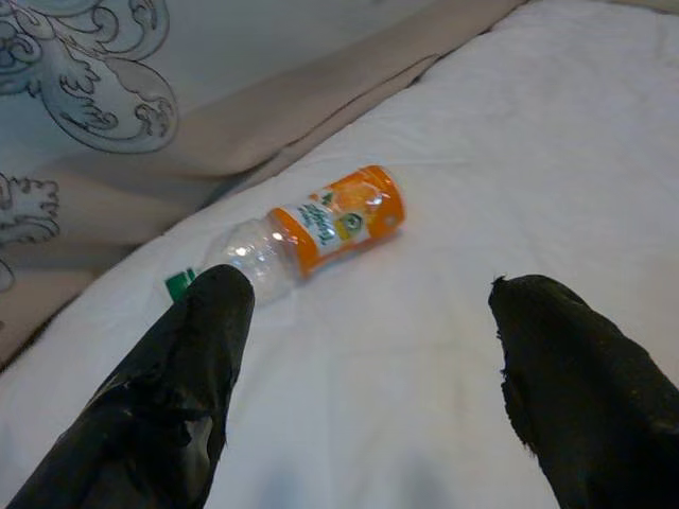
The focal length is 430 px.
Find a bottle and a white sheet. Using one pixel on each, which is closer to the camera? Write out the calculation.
Bottle: pixel (279, 248), depth ≈ 31.3 cm
White sheet: pixel (532, 151), depth ≈ 43.5 cm
Depths: 31.3 < 43.5
Answer: bottle
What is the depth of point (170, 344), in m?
0.07
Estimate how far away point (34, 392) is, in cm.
27.8
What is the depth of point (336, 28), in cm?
48.2
